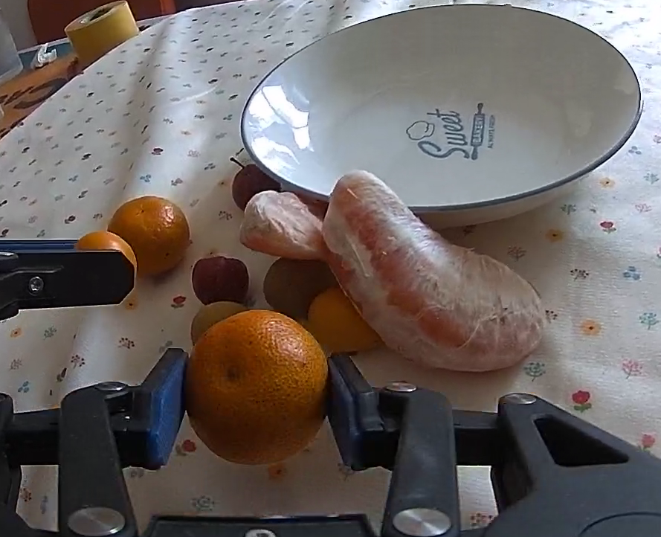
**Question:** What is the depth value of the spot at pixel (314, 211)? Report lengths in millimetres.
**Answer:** Approx. 209mm

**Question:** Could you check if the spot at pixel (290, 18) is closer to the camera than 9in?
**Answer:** Nope

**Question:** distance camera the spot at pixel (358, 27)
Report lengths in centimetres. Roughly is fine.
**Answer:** Approx. 34cm

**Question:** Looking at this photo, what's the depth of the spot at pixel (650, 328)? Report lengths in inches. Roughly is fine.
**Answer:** Approx. 7in

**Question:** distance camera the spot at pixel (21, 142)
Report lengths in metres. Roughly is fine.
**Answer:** Approx. 0.43m

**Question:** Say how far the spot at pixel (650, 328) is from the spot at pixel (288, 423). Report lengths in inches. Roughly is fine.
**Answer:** Approx. 6in

